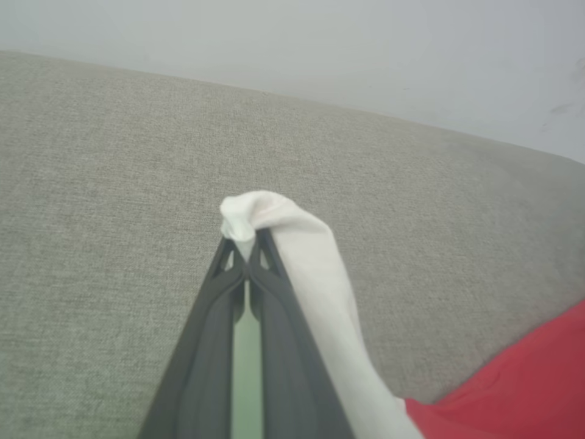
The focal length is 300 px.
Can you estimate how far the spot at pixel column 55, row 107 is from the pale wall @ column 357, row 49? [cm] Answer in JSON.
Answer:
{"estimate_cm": 47.1}
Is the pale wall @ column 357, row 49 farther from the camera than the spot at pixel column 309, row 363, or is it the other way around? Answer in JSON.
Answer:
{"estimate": "pale wall @ column 357, row 49"}
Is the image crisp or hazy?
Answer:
The image looks somewhat hazy and soft, with low contrast.
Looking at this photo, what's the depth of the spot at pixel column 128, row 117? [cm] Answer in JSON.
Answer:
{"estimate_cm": 22.8}
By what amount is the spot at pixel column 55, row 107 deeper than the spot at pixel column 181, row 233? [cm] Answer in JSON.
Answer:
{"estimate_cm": 4.4}
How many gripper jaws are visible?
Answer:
Two gripper jaws are visible.
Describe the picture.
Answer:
A dark gripper pinches the end of a white piece of fabric in front of a grey woven-textured surface, with red fabric at the lower right and a pale area along the top.
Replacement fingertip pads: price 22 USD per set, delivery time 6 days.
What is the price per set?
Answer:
22 USD
